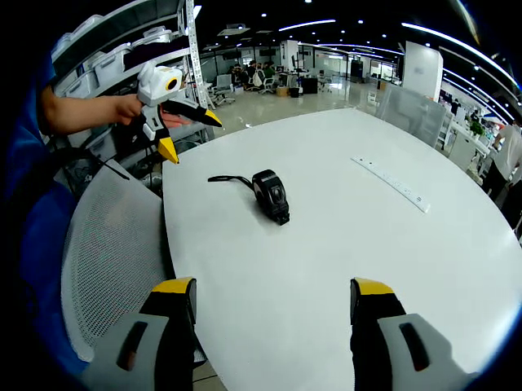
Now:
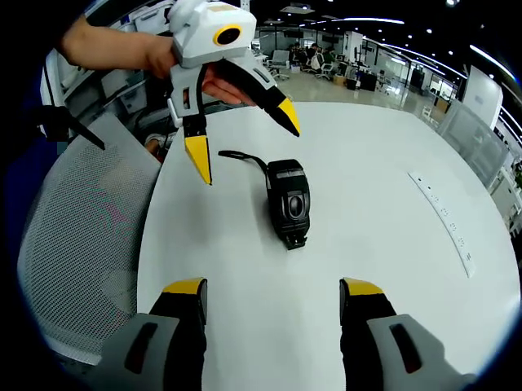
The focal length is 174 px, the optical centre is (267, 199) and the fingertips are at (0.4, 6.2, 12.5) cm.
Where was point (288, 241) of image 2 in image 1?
[279, 220]
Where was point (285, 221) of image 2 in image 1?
[273, 206]
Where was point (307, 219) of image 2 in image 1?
[286, 202]
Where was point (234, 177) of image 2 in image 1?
[227, 194]
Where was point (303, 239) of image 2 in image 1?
[287, 215]
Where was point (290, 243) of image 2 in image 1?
[280, 220]
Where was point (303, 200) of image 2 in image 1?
[281, 190]
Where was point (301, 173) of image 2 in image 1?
[275, 176]
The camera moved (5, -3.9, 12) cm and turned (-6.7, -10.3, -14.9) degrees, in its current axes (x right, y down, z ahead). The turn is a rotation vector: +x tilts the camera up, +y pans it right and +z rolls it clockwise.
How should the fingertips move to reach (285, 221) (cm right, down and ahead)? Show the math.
Same point in image 1: (273, 206)
Lens distortion: small
With the camera's turn undone = (273, 206) rotated by (6.7, 10.3, 14.9) degrees = (305, 191)
Shift in y = 191 - 221 = -30 px
Pixels from centre = 191 - 199 = -8 px
Depth = (focal length * move down - pixels from centre * move ahead) / shift = (174 * (-3.9) - (-8) * 12) / (-30) = (-678.6 - (-96)) / (-30) = -582.6 / (-30) = 19.4 cm
Right of the camera = (x - centre x) * depth / focal length = (285 - 267) * 19.4 / 174 = 2.0 cm
Down from the camera = (y - centre y) * depth / focal length = (221 - 199) * 19.4 / 174 = 2.5 cm
From the fingertips = (right, down, depth) - fingertips = (2.0, 2.5, 19.4) - (0.4, 6.2, 12.5) = (1.6, -3.7, 6.9) cm
Is that point where the fingertips would close? no
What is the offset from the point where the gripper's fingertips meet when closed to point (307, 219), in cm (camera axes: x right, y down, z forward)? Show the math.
Same point in image 1: (286, 202)
Lens distortion: small
With the camera's turn undone = (286, 202) rotated by (6.7, 10.3, 14.9) degrees = (320, 191)
Shift in y = 191 - 219 = -28 px
Pixels from centre = 191 - 199 = -8 px
Depth = (focal length * move down - pixels from centre * move ahead) / shift = (174 * (-3.9) - (-8) * 12) / (-28) = (-678.6 - (-96)) / (-28) = -582.6 / (-28) = 20.8 cm
Right of the camera: about 5.0 cm
Down from the camera: about 2.5 cm
From the fingertips = (right, down, depth) - fingertips = (5.0, 2.5, 20.8) - (0.4, 6.2, 12.5) = (4.6, -3.7, 8.3) cm
Is that point where the fingertips would close? no
